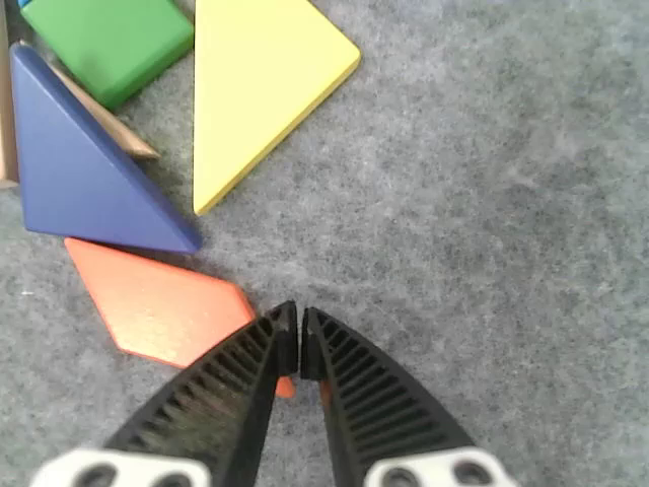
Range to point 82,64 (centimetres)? 13.7 cm
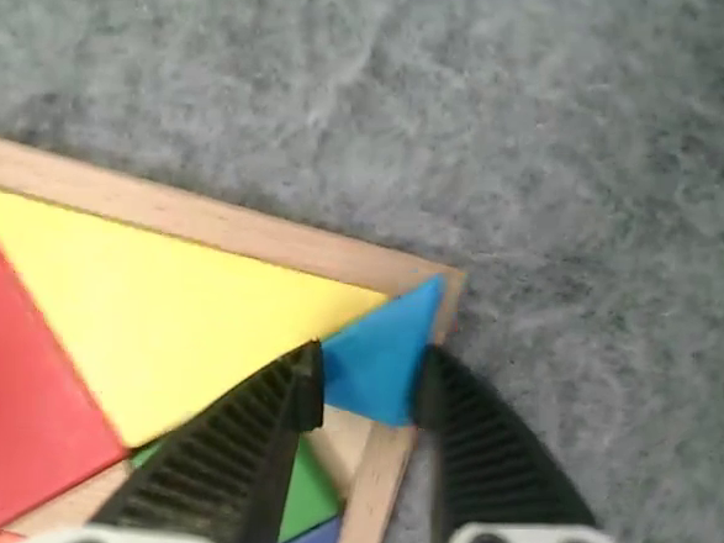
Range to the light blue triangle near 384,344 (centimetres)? 12.7 cm
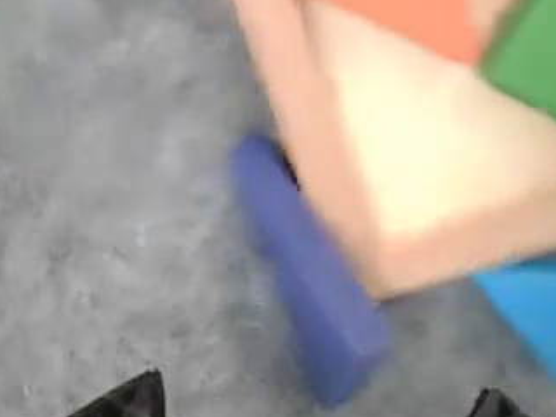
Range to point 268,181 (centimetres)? 15.3 cm
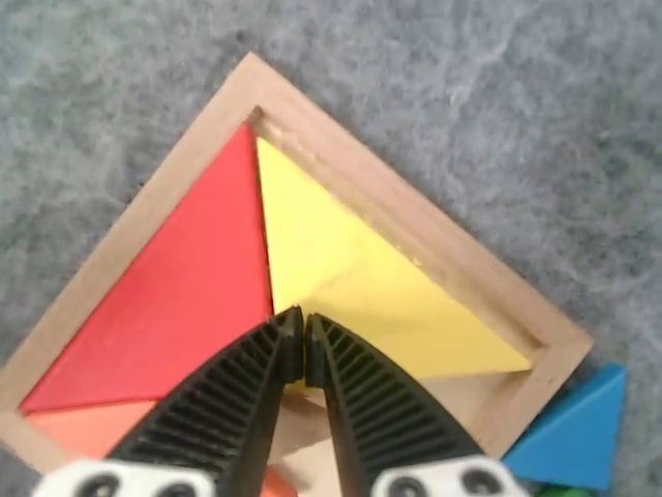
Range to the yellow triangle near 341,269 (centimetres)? 12.7 cm
